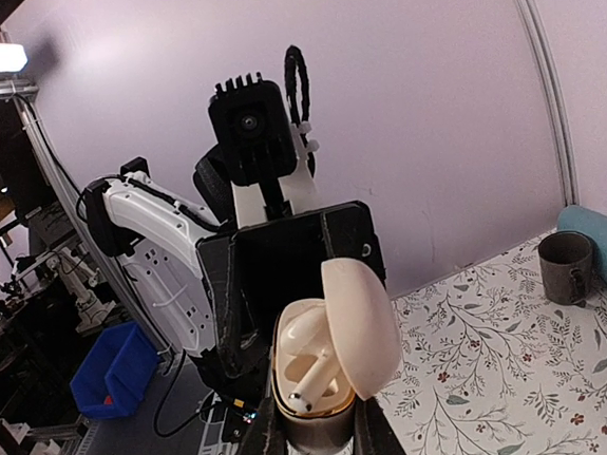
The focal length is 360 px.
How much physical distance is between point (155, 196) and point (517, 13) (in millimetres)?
729

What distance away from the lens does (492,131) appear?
63.4 centimetres

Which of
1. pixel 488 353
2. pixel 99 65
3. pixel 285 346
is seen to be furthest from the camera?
pixel 99 65

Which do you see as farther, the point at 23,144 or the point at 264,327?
the point at 23,144

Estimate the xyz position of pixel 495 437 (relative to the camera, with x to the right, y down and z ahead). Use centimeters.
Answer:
(23.0, 25.4, 34.0)

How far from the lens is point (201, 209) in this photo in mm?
388

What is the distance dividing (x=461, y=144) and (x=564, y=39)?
0.992 feet

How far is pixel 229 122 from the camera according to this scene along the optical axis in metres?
0.170

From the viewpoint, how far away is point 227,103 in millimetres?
164

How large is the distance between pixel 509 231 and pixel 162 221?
0.700m

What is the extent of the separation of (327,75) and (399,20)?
0.559 ft

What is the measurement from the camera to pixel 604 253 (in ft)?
1.324

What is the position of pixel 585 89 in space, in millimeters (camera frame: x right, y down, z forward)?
(519, -257, 488)

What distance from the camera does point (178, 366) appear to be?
0.776 metres

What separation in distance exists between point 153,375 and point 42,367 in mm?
2470

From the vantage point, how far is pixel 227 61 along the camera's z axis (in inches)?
23.39

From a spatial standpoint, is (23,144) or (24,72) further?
(23,144)

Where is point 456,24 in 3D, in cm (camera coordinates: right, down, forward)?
(28.4, -38.1, 55.9)

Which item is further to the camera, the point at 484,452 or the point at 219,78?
the point at 219,78

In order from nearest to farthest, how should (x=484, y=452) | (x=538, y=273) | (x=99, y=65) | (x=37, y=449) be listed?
(x=484, y=452) → (x=538, y=273) → (x=99, y=65) → (x=37, y=449)

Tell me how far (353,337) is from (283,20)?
0.623m

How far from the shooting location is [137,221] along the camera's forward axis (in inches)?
15.18

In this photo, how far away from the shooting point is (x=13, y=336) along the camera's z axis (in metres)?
2.153
